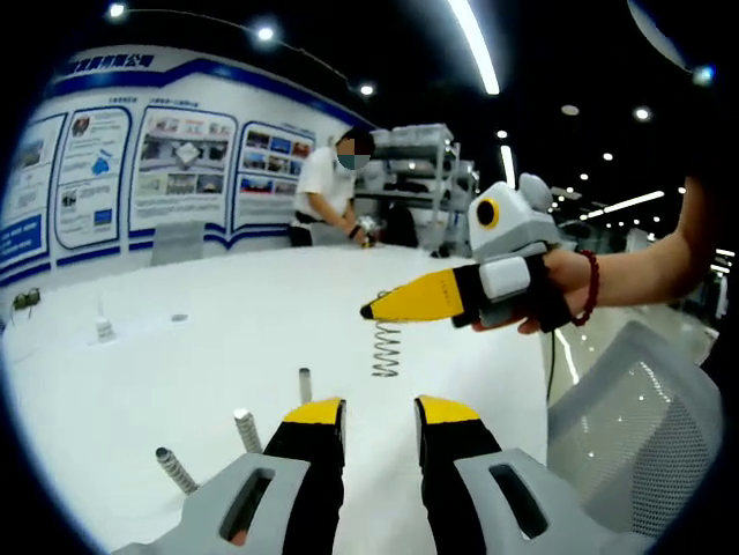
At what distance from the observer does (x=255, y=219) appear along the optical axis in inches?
86.74

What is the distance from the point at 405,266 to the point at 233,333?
850mm

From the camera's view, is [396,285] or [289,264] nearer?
[396,285]

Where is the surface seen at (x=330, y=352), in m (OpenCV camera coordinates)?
(-0.068, 0.104, 0.357)

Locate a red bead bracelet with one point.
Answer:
(592, 289)

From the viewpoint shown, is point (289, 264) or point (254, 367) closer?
point (254, 367)

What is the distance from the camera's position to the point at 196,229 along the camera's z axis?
1.32 meters

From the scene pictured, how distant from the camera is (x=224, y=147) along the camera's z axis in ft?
5.42

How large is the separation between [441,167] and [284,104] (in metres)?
1.80

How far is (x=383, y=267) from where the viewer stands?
1.03 metres

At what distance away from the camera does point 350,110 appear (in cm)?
281.3

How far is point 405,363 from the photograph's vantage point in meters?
0.34

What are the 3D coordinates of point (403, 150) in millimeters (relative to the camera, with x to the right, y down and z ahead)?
(314, -1483, 2449)

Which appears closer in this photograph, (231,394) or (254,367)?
(231,394)

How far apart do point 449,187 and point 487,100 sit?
1489mm

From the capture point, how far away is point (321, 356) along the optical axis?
0.34 m

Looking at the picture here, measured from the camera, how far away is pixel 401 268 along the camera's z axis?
1.05 meters

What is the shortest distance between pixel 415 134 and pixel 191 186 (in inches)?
88.27
